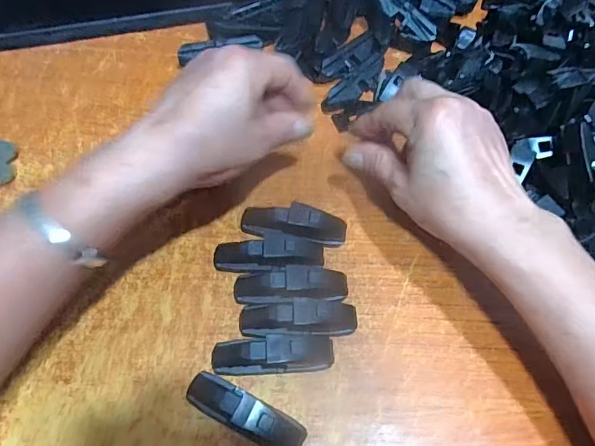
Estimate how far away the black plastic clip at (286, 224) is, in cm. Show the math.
Edge pixels: (242, 214), (346, 230)
Actual size ~ 7.5 cm
Size in pixels = sqrt((346 - 242)**2 + (230 - 214)**2) = 105 px
Focal length ~ 460 px
Distance = focal length * actual size / size in pixels = 460 * 7.5 / 105 = 32.9 cm
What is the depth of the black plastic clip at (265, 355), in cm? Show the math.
Edge pixels: (211, 359), (334, 352)
Actual size ~ 7.6 cm
Size in pixels = sqrt((334 - 211)**2 + (359 - 352)**2) = 123 px
Distance = focal length * actual size / size in pixels = 460 * 7.6 / 123 = 28.4 cm
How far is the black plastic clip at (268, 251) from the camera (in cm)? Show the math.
Edge pixels: (213, 257), (323, 248)
Actual size ~ 7.6 cm
Size in pixels = sqrt((323 - 213)**2 + (257 - 248)**2) = 110 px
Distance = focal length * actual size / size in pixels = 460 * 7.6 / 110 = 31.8 cm
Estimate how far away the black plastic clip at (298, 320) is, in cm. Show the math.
Edge pixels: (239, 317), (356, 317)
Actual size ~ 7.5 cm
Size in pixels = 356 - 239 = 117 px
Distance = focal length * actual size / size in pixels = 460 * 7.5 / 117 = 29.5 cm
